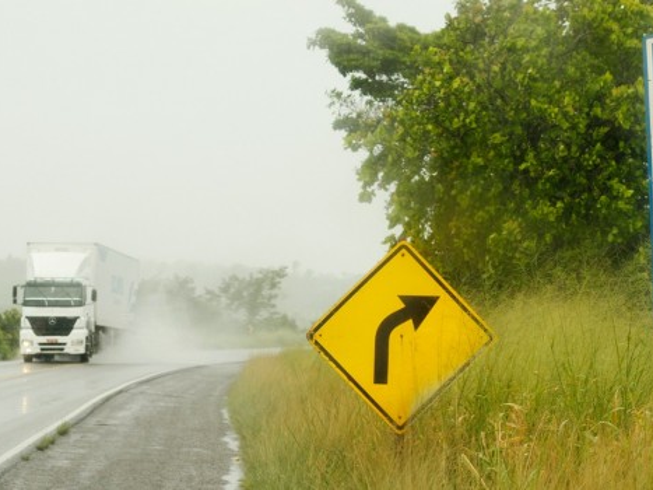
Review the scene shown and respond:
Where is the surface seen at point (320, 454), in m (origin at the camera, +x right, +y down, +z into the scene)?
(-0.04, 1.60, 8.23)

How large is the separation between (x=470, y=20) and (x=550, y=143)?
3.35m

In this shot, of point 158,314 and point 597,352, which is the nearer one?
point 597,352

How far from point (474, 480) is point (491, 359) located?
241 centimetres

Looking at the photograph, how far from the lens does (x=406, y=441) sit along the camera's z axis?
7.38m

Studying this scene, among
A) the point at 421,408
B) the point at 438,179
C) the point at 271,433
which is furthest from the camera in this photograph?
the point at 438,179

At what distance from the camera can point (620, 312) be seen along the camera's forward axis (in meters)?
10.5

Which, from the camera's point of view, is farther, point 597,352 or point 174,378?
point 174,378

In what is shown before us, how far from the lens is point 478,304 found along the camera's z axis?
1456 cm

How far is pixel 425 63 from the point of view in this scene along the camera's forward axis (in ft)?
71.8

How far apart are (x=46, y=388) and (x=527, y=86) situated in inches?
445

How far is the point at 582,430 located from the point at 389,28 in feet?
80.4

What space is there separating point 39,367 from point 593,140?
1813 cm

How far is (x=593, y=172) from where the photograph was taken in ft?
67.5

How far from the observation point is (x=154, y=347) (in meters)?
56.7

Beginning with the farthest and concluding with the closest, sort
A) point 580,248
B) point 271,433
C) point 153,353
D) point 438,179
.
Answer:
point 153,353 → point 438,179 → point 580,248 → point 271,433

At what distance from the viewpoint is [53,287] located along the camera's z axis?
33948mm

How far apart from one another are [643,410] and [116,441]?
26.4ft

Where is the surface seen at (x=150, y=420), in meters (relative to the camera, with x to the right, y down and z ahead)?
(-2.52, 2.51, 15.41)

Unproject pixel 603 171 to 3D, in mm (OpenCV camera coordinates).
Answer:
(5315, -1410, 20449)

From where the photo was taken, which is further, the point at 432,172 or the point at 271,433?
the point at 432,172

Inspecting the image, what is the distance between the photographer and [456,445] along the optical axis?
7226 mm

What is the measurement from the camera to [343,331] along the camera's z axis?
23.9 ft
